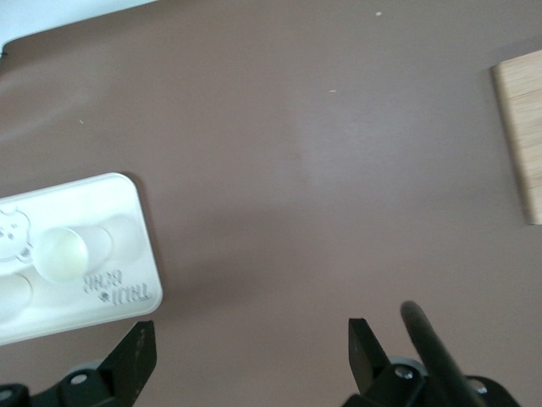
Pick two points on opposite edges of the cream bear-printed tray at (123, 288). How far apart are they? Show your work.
True span ≈ 22.4 cm
Opposite edges: (53, 186), (83, 326)
Apparent span = √((83 - 53)² + (326 - 186)²) = 143 px
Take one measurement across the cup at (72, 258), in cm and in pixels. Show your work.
True span ≈ 7.4 cm
Opposite edges: (72, 227), (73, 279)
Apparent span = √((73 - 72)² + (279 - 227)²) = 52 px
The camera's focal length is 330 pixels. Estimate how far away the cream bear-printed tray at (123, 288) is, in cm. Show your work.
Depth = focal length · true span / apparent span = 330 · 22.4 / 143 = 51.7 cm
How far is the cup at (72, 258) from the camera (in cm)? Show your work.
Depth = focal length · true span / apparent span = 330 · 7.4 / 52 = 47.0 cm
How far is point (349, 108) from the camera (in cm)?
47.8
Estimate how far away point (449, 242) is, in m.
0.48
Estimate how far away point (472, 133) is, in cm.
47.3
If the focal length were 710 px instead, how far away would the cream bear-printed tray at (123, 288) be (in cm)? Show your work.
Depth = focal length · true span / apparent span = 710 · 22.4 / 143 = 111.2 cm
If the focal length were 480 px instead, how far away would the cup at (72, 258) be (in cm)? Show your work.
Depth = focal length · true span / apparent span = 480 · 7.4 / 52 = 68.3 cm
